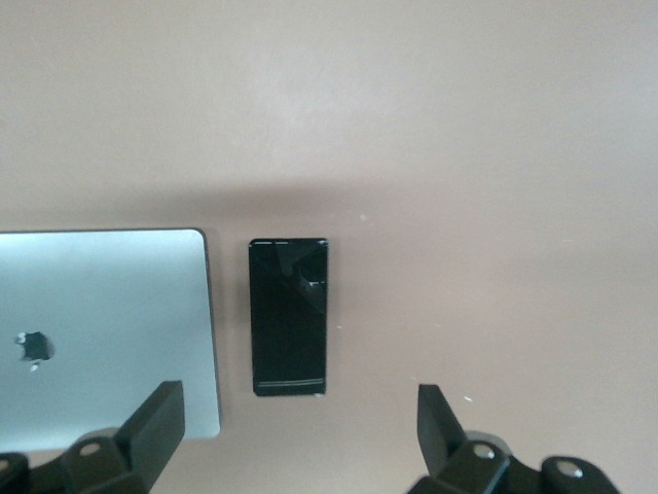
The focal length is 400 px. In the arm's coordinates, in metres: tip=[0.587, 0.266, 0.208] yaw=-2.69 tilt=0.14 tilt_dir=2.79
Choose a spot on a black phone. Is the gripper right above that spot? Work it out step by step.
Black phone: at (286, 267)
Going straight down, the gripper lands at: (296, 266)
Offset right in the picture ≈ -0.008 m
Offset up in the picture ≈ -0.001 m
Picture right, in the arm's axes = (cos(yaw), sin(yaw)) = (cos(-2.69), sin(-2.69)) = (-0.900, -0.436)
Picture up, in the arm's axes = (-sin(yaw), cos(yaw)) = (0.436, -0.900)
Move = offset right × picture right + offset up × picture up = -0.008 × (-0.900, -0.436) + (-0.001) × (0.436, -0.900) = (0.007, 0.004) m
Goal = tip + move = (0.587, 0.266) + (0.007, 0.004) = (0.594, 0.270) m
Distance to move = √(0.007² + 0.004²) = 0.008 m
Lined up (within 0.02 m)? 0.008 < 0.02, so yes
